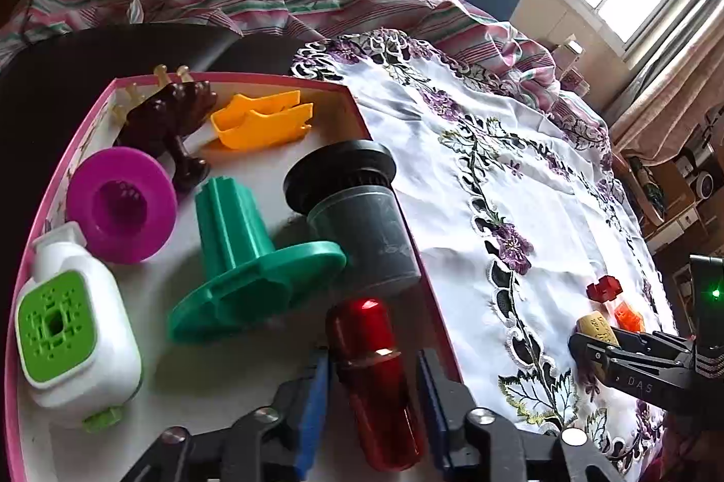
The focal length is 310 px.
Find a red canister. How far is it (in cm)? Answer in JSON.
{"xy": [358, 327], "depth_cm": 10.9}
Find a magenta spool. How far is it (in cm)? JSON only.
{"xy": [120, 196], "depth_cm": 10.5}
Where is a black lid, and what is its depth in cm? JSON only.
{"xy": [347, 164], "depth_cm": 13.3}
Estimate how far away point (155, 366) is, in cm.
10.4
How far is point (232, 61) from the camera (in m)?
0.243
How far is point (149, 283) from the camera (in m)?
0.119
